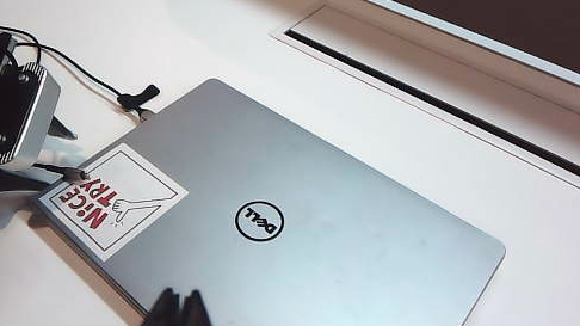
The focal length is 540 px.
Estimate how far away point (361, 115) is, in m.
0.578
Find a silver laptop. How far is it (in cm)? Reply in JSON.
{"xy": [312, 256], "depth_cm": 42.4}
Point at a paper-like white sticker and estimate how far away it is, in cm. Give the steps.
Pixel: (125, 194)
Edge pixels: (70, 231), (153, 165)
Apparent size = sqrt((153 - 70)^2 + (231 - 165)^2) = 106 px
True size: about 9.1 cm
Distance = focal length * true size / apparent size = 540 * 9.1 / 106 = 46.4 cm
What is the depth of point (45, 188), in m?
0.470
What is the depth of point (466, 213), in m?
0.482
